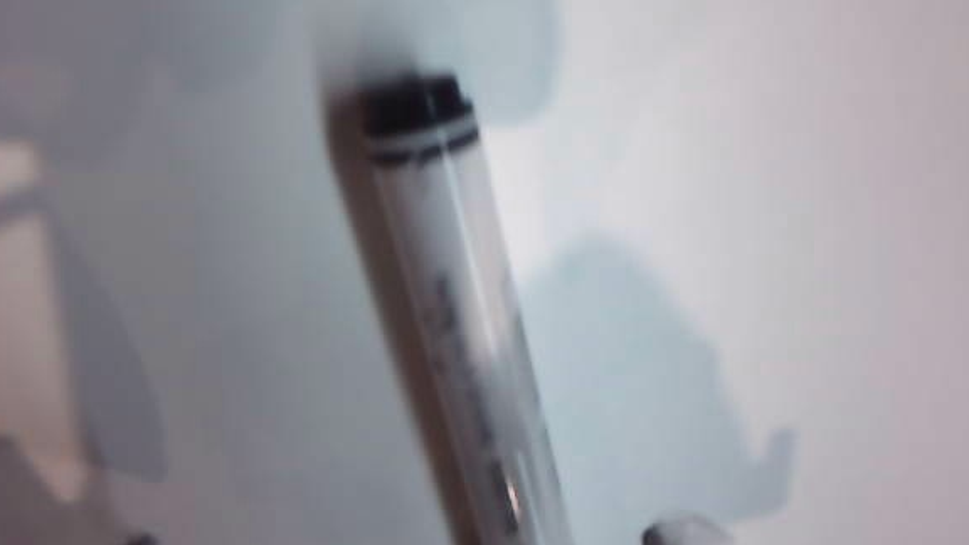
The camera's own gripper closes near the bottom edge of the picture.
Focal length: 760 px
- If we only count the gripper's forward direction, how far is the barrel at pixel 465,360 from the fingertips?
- 2.6 centimetres
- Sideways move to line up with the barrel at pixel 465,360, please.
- right by 0.7 centimetres
